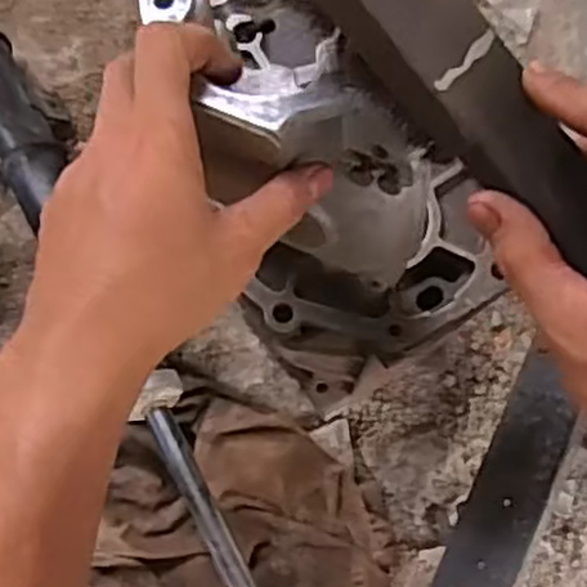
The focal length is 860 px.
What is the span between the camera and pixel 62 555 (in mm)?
262

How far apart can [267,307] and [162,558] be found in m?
0.292

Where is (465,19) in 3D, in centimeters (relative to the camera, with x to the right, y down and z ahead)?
(5.7, -8.9, 30.0)

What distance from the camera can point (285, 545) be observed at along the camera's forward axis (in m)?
0.726

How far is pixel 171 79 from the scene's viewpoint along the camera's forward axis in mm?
322

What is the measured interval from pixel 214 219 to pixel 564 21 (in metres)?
0.667

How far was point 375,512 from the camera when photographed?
740 millimetres

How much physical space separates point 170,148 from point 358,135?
4.53 inches

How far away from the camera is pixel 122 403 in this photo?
0.932ft

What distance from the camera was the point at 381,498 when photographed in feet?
2.465

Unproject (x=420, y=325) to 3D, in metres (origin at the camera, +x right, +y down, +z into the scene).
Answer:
(0.082, 0.022, 0.555)

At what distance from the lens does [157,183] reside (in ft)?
1.013

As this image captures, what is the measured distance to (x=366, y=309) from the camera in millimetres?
551

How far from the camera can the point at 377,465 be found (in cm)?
77.6

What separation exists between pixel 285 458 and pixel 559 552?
0.268 meters

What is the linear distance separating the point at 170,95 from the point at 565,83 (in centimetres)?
13.6

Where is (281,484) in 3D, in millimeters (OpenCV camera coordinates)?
(-11, 168, 738)
